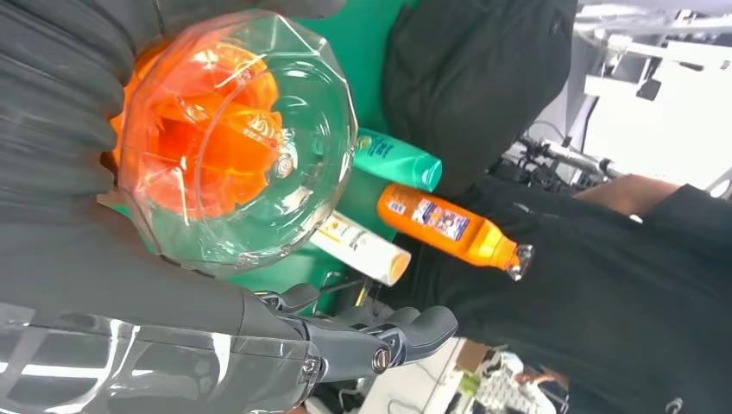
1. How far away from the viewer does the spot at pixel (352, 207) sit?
approximately 627 mm
